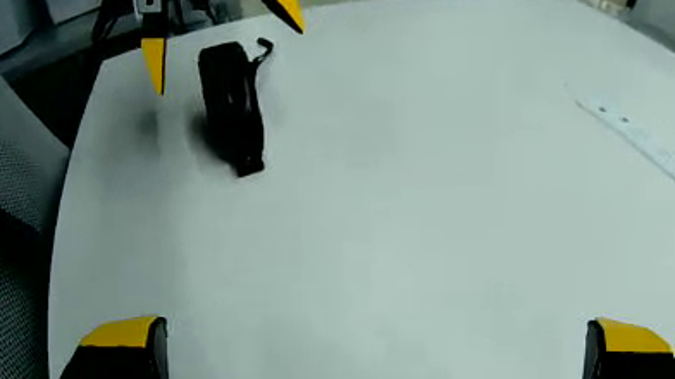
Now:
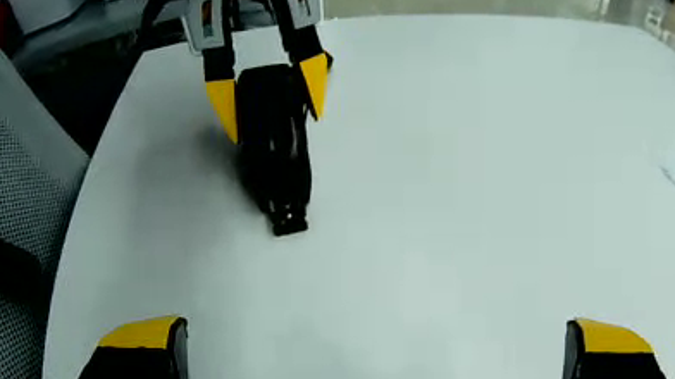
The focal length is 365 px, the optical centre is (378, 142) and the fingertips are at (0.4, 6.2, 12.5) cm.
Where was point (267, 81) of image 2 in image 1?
[222, 54]
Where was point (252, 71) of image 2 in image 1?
[208, 49]
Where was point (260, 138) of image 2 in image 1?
[219, 96]
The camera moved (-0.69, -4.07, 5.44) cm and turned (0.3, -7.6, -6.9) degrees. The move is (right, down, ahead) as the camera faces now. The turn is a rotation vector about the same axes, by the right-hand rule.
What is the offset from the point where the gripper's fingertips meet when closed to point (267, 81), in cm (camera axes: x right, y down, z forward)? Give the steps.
Same point in image 1: (222, 54)
Lens distortion: too large to triangulate
Depth ≈ 22.9 cm
Right of the camera ≈ -7.2 cm
Down from the camera ≈ -4.0 cm
From the fingertips = (right, down, depth) − fingertips = (-7.2, -4.0, 22.9) − (0.4, 6.2, 12.5) = (-7.6, -10.2, 10.4) cm
Would the fingertips close on that exact spot? no
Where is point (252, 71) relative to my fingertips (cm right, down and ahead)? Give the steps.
Same point in image 1: (208, 49)
Lens distortion: too large to triangulate
Depth ≈ 23.5 cm
Right of the camera ≈ -8.6 cm
Down from the camera ≈ -4.9 cm
From the fingertips = (right, down, depth) − fingertips = (-8.6, -4.9, 23.5) − (0.4, 6.2, 12.5) = (-9.0, -11.1, 11.0) cm
Would the fingertips close on that exact spot? no
